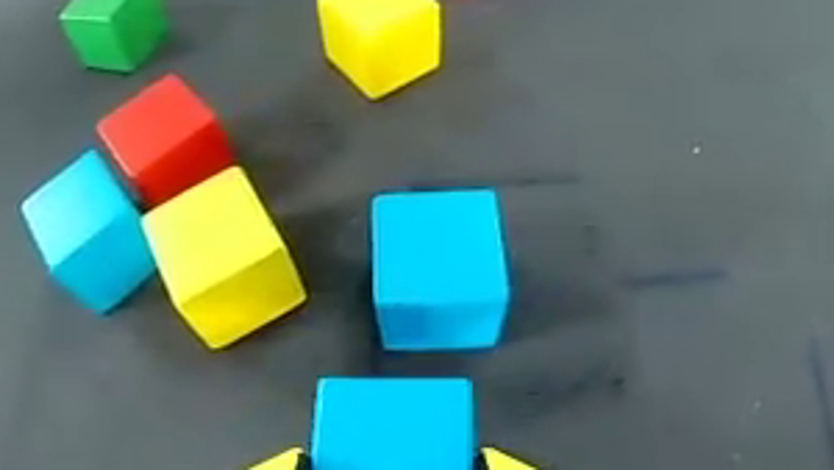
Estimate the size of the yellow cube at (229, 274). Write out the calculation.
Real span ≈ 4.0 cm
Endpoints: (185, 194), (259, 327)
Span in the image = sqrt((259 - 185)^2 + (327 - 194)^2) = 152 px
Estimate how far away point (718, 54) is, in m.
0.209
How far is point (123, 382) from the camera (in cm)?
14.9
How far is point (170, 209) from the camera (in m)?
0.141
